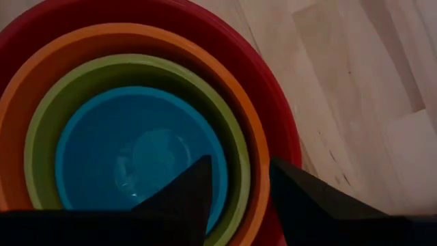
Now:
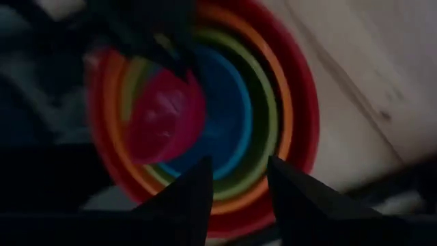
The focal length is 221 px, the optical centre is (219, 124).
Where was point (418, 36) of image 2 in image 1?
[369, 132]
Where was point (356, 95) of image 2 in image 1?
[310, 172]
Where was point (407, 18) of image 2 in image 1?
[364, 113]
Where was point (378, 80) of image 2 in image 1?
[332, 163]
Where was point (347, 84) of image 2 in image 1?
[304, 159]
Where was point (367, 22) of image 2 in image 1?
[333, 105]
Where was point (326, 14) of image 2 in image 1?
[299, 86]
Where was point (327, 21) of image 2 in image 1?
[299, 93]
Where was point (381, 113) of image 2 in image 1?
hidden
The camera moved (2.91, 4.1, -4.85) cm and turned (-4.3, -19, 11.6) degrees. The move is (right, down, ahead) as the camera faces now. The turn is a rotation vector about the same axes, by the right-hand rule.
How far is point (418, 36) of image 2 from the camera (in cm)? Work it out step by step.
In image 1: (369, 132)
Lens distortion: small
Corrected for the turn = (369, 132) rotated by (4.3, 19, -11.6) degrees = (511, 64)
Shift in x = 511 - 418 = 93 px
Pixels from centre = 511 - 219 = 292 px
Depth = (focal length * move right - pixels from centre * move ahead) / shift = (221 * 2.91 - 292 * (-4.85)) / 93 = (643.11 - (-1416.2)) / 93 = 2059.31 / 93 = 22.1 cm
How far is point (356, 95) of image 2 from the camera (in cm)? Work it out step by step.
In image 1: (310, 172)
Lens distortion: small
Corrected for the turn = (310, 172) rotated by (4.3, 19, -11.6) degrees = (420, 132)
Shift in x = 420 - 356 = 64 px
Pixels from centre = 420 - 219 = 201 px
Depth = (focal length * move right - pixels from centre * move ahead) / shift = (221 * 2.91 - 201 * (-4.85)) / 64 = (643.11 - (-974.85)) / 64 = 1617.96 / 64 = 25.3 cm
